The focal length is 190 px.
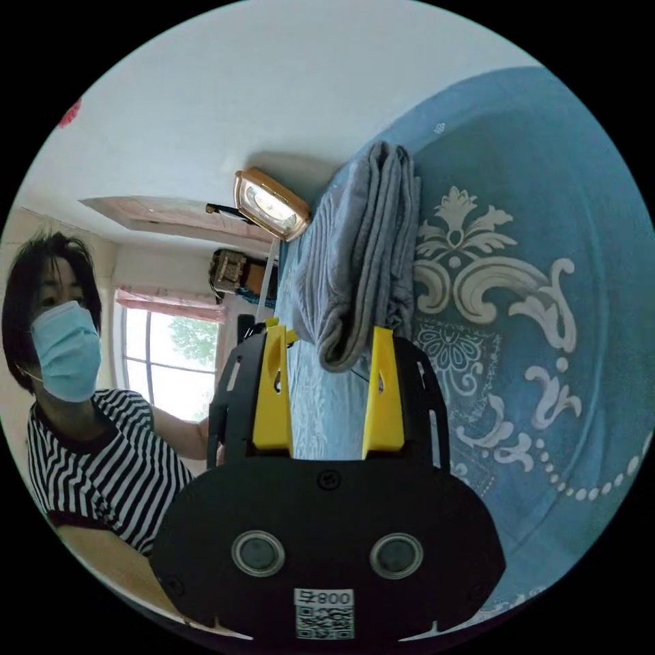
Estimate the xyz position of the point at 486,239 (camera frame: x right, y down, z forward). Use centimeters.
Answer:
(14.8, -8.9, 13.1)

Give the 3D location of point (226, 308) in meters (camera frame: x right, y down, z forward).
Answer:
(-1.636, -0.389, 2.734)

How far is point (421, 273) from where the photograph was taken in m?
0.20

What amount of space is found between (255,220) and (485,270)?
1.01 m

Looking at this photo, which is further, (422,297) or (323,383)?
(323,383)

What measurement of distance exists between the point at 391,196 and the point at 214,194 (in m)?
1.00

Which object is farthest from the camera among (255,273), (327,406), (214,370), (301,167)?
(214,370)

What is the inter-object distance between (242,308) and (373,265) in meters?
3.06

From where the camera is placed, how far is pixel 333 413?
1.085 feet

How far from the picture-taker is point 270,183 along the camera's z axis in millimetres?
531

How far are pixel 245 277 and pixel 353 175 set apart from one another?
2313 millimetres

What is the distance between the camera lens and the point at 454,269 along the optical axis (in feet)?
0.54

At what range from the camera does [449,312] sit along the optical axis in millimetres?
170

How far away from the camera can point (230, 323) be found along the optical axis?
2855mm

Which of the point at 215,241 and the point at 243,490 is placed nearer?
the point at 243,490

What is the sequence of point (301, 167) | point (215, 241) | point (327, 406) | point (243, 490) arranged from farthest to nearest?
point (215, 241)
point (301, 167)
point (327, 406)
point (243, 490)

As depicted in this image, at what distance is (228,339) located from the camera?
2.91 m

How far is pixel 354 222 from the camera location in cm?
18.8

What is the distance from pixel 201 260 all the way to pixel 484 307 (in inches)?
131.55

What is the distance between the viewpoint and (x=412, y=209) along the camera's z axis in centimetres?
19.9

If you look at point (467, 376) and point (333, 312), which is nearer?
point (467, 376)

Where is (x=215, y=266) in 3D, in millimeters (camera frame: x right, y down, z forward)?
(-1395, -804, 1997)

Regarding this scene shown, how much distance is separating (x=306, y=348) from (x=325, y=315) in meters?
0.30
